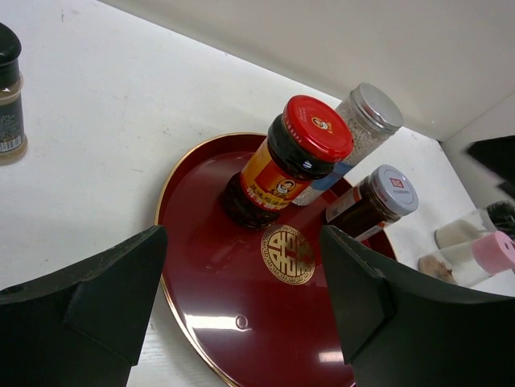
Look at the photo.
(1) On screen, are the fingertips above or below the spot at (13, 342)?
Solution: The fingertips appear above the spot at (13, 342) in the picture.
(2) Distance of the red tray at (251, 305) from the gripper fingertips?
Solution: The red tray is 161 mm away.
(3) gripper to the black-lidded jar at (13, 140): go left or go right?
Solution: For the black-lidded jar at (13, 140), it's left.
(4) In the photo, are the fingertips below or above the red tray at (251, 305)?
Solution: In the photo, the fingertips are above the red tray at (251, 305).
